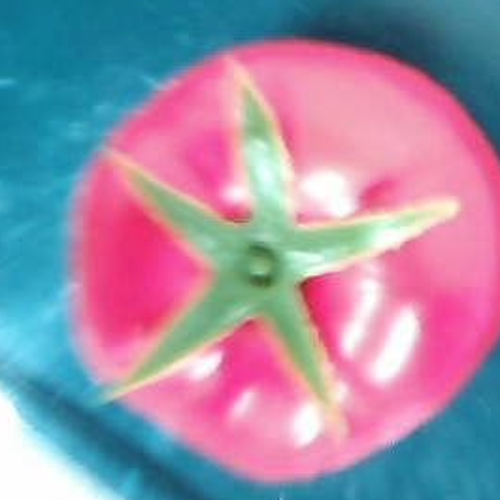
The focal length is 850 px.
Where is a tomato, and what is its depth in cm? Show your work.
Position in the image: (295, 225)
Edges: (171, 433), (414, 69)
Size in pixels = sqrt((414 - 171)^2 + (433 - 69)^2) = 438 px
True size ≈ 7.3 cm
Depth = focal length * true size / size in pixels = 850 * 7.3 / 438 = 14.2 cm
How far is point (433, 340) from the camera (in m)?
0.136
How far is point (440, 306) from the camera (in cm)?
13.5
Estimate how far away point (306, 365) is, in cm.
13.1
